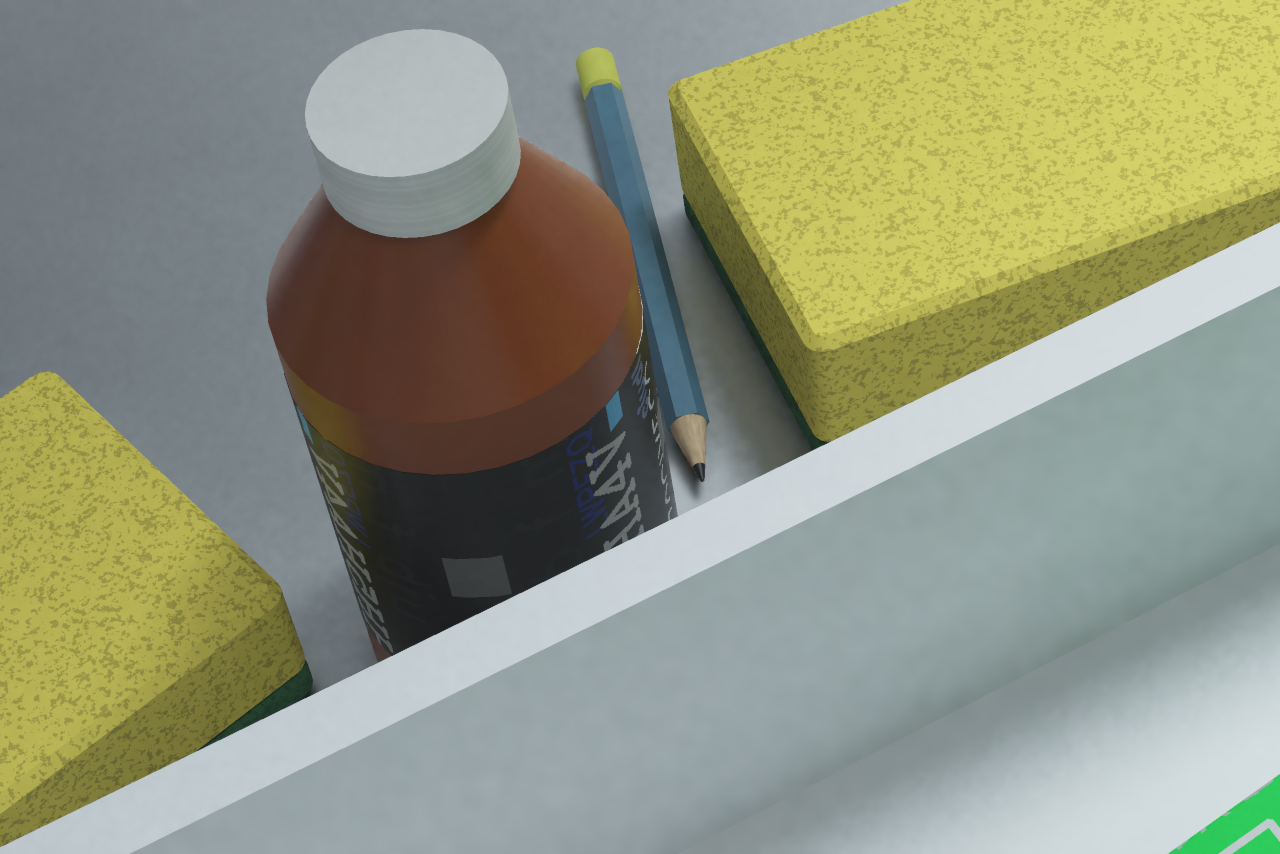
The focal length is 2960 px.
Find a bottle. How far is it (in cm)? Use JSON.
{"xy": [460, 343], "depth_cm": 44.0}
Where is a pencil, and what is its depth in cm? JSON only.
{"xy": [648, 255], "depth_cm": 57.0}
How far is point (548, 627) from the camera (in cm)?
43.5
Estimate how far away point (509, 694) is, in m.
0.437
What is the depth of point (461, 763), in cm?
44.3
